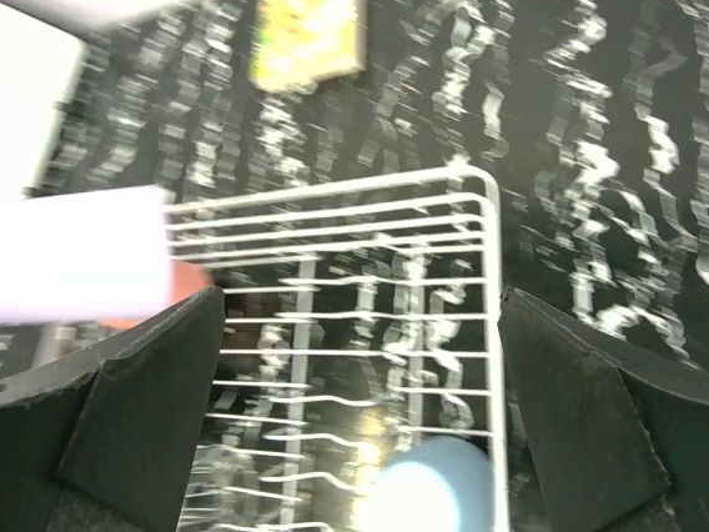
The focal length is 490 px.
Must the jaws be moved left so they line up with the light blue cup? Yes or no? no
